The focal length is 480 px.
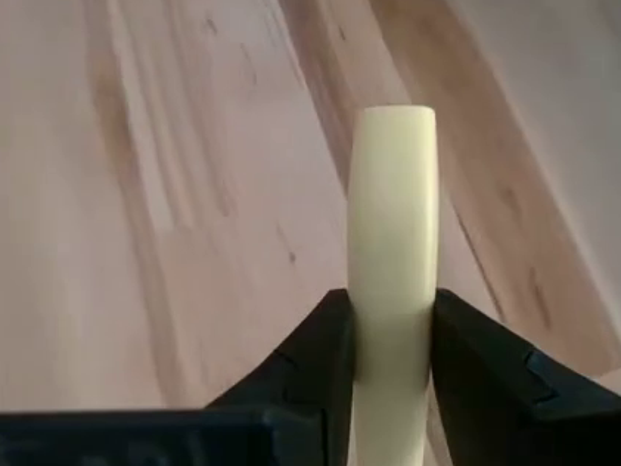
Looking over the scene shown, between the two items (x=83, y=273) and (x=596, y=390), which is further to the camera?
(x=83, y=273)

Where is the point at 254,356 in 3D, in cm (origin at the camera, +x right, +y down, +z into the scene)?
(-2.3, 5.2, 20.3)

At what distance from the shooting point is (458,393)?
7.9cm

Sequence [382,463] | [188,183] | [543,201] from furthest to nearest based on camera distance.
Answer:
[188,183] → [543,201] → [382,463]

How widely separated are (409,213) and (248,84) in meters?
0.17

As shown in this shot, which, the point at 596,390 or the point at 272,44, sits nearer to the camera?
the point at 596,390

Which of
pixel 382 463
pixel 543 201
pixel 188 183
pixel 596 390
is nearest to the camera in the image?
pixel 596 390

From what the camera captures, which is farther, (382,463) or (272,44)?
(272,44)

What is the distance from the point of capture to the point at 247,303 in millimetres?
209

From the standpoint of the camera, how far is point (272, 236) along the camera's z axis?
0.22 meters

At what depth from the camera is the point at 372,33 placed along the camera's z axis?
9.35 inches

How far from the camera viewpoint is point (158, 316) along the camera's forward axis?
0.21 meters

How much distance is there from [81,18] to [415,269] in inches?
9.89

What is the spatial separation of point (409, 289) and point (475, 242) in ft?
0.41

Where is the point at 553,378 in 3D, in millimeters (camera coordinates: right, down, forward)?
(33, 20, 63)

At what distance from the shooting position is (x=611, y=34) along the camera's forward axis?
0.22 meters

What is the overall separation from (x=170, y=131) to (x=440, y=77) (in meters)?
0.13

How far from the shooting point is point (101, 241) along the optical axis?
0.740 ft

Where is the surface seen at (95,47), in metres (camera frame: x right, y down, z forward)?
(-0.111, -0.096, 0.255)

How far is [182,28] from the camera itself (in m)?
0.25

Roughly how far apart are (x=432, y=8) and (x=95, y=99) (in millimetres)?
177

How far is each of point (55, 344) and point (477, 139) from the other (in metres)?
0.21

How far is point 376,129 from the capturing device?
0.319 ft
